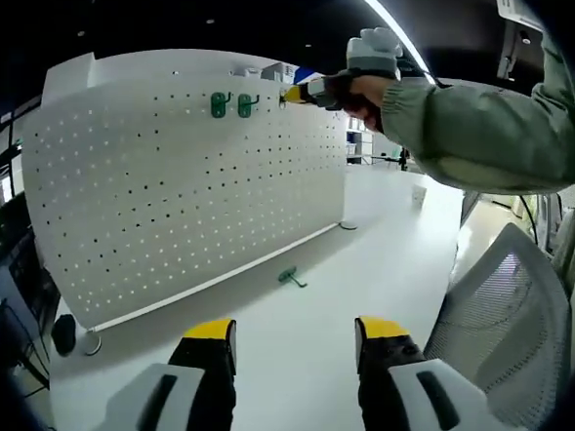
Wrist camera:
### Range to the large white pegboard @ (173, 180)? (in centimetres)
27.4 centimetres

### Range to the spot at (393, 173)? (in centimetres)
160.7 centimetres

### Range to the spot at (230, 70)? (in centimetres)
245.9 centimetres

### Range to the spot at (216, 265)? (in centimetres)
36.2 centimetres

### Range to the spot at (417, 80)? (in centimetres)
337.3 centimetres

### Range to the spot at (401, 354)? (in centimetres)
6.3 centimetres

